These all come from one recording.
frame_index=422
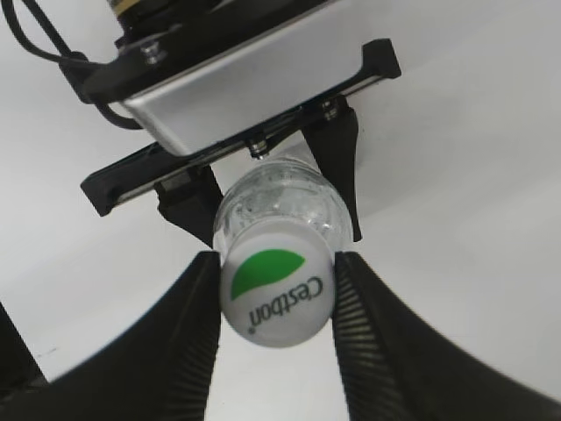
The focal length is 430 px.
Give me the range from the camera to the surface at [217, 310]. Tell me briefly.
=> The surface at [217, 310] sits about 112 mm away.
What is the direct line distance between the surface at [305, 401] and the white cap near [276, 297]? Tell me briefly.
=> The distance is about 221 mm.
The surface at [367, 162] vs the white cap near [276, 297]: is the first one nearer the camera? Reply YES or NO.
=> NO
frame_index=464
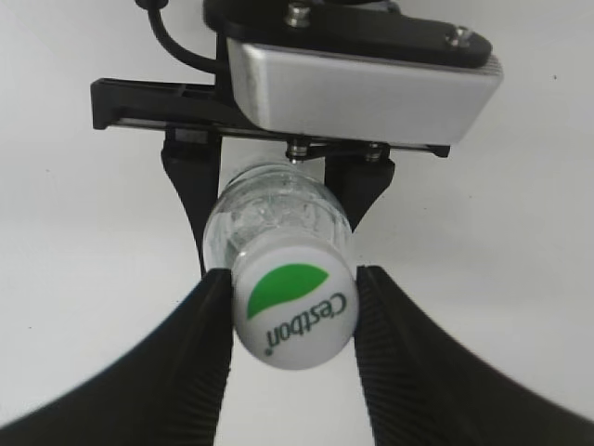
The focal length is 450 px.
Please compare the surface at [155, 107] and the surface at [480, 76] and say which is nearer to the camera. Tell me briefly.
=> The surface at [480, 76] is the nearer one.
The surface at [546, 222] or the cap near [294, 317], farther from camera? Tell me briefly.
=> The surface at [546, 222] is more distant.
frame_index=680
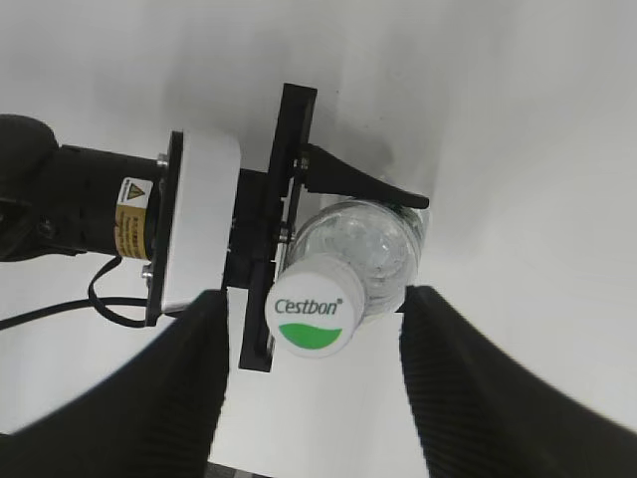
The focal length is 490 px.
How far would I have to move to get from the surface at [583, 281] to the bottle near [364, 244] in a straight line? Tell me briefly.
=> Roughly 163 mm.
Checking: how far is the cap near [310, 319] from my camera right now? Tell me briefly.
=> The depth is 166 mm.
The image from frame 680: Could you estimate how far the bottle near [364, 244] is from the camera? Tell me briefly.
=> Estimated at 227 mm.
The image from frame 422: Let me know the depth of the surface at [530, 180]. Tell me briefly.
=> About 270 mm.
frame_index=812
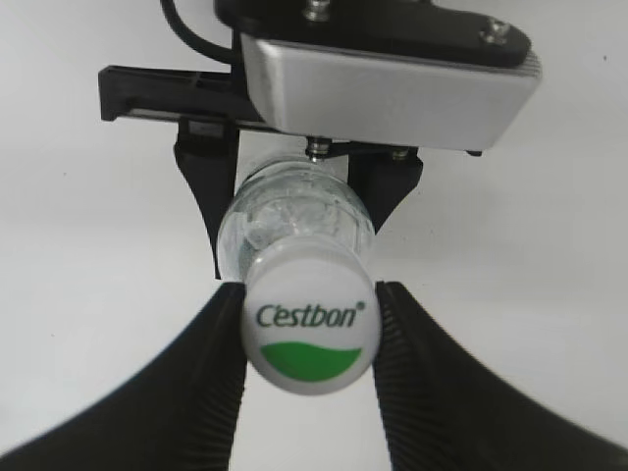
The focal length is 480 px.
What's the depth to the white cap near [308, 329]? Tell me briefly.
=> It's 105 mm away.
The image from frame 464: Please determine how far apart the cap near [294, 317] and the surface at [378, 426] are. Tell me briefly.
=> About 30 mm.
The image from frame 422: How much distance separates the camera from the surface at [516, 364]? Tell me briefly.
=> Estimated at 284 mm.
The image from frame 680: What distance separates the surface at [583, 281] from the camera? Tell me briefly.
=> Roughly 303 mm from the viewpoint.
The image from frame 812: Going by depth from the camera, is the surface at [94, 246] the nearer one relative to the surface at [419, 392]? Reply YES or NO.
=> NO
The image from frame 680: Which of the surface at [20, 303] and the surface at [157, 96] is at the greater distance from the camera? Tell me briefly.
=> The surface at [20, 303], by depth.
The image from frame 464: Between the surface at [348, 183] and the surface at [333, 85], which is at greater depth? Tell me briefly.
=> The surface at [348, 183] is farther.
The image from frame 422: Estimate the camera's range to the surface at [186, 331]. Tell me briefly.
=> That's 83 mm.
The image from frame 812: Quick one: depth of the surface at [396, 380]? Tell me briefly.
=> Roughly 97 mm from the viewpoint.
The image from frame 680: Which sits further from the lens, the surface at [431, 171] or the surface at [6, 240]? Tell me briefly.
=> The more distant is the surface at [431, 171].
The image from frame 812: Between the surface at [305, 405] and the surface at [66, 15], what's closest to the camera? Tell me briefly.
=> Closer: the surface at [66, 15]
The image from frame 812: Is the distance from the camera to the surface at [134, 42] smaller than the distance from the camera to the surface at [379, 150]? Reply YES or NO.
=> NO
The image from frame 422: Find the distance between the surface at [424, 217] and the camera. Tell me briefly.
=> 279 mm, roughly.
